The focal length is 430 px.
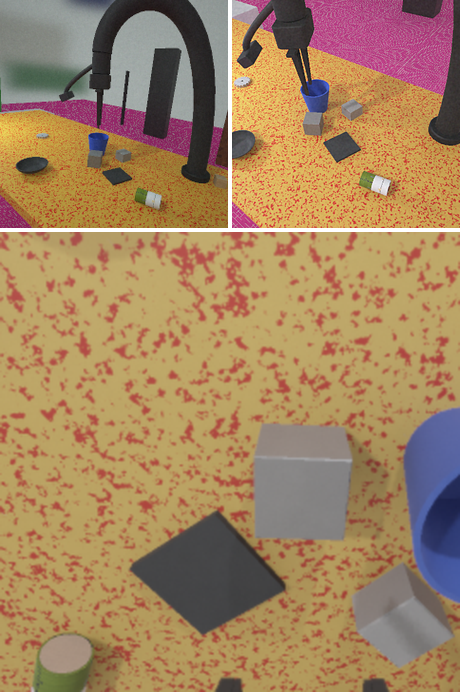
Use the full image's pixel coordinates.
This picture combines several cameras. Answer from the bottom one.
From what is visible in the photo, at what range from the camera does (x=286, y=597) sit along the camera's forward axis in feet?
0.910

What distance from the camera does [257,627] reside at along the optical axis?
0.292 m

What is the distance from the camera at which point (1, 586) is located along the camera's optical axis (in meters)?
0.305

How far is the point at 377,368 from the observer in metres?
0.207

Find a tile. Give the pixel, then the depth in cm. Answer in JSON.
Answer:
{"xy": [209, 575], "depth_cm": 27.0}

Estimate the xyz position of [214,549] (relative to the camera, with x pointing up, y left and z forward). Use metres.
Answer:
(-0.052, 0.006, 0.261)

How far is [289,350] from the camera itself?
0.211m

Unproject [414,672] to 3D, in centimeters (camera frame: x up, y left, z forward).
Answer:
(-15.7, -13.8, 29.2)

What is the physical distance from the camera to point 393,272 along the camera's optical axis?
0.617 ft

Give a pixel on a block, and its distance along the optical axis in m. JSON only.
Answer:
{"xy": [301, 482], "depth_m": 0.192}

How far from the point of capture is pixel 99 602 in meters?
0.300

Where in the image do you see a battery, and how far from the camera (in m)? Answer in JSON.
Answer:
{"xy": [60, 680], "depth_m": 0.289}

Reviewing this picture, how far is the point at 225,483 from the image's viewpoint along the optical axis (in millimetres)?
248
